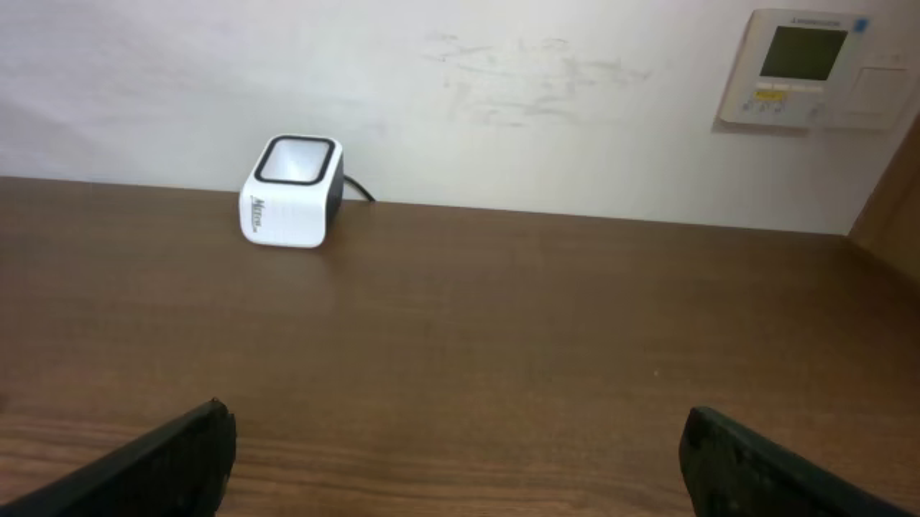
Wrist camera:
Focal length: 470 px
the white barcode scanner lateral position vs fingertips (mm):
left by 169
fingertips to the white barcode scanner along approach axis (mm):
399
